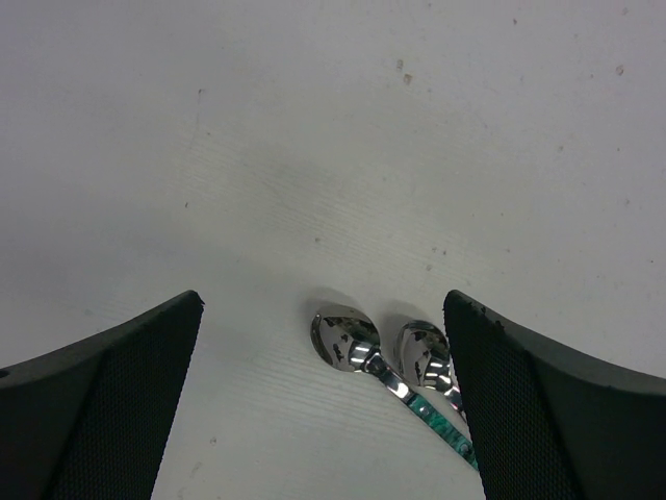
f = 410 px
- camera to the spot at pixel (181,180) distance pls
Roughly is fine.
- About 27 cm
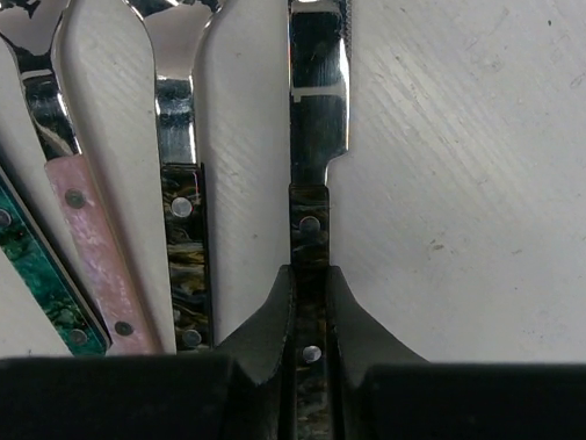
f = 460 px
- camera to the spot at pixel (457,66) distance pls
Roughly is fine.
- About 13 cm
